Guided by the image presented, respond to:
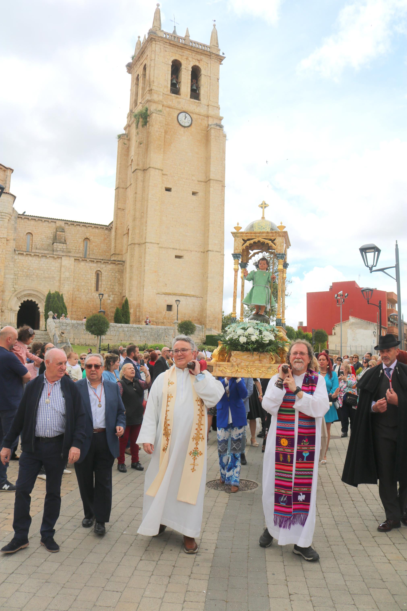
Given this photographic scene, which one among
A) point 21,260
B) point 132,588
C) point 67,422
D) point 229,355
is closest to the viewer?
point 132,588

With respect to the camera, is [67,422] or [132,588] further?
[67,422]

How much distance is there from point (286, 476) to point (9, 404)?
11.4ft

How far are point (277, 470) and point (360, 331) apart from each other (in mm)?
41936

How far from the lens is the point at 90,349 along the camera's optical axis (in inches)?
860

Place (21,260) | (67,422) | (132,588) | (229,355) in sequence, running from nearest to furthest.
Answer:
1. (132,588)
2. (67,422)
3. (229,355)
4. (21,260)

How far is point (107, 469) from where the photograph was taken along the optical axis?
4.91 m

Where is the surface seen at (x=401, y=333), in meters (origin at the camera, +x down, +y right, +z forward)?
(0.52, 3.70, 8.80)

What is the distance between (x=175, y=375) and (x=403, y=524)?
10.5ft

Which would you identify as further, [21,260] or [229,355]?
[21,260]

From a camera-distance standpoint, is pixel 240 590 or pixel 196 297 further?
pixel 196 297

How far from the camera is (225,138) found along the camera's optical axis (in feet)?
128

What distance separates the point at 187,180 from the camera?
127ft

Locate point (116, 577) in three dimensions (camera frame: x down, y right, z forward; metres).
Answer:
(2.25, -0.72, 3.90)

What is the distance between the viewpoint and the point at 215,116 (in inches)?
1571

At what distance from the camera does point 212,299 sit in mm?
38125

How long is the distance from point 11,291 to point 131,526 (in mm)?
33168

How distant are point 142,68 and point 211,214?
1422 centimetres

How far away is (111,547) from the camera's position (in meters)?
4.49

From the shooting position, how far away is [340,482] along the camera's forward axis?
7066mm

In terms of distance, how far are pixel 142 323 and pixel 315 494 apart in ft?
105

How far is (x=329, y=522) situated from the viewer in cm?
538

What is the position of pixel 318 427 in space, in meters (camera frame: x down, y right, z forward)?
(1.18, 1.11, 4.55)
